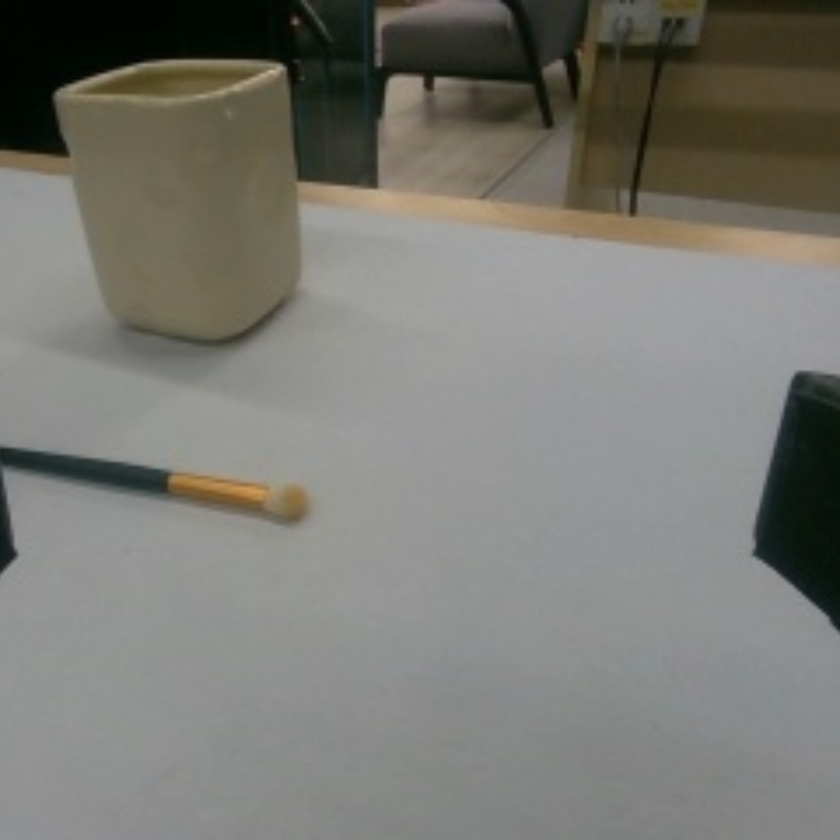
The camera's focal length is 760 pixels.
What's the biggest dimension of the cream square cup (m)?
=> 0.137
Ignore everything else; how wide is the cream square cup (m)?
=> 0.097
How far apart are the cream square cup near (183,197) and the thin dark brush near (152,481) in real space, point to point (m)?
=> 0.118
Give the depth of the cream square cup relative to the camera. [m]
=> 0.307
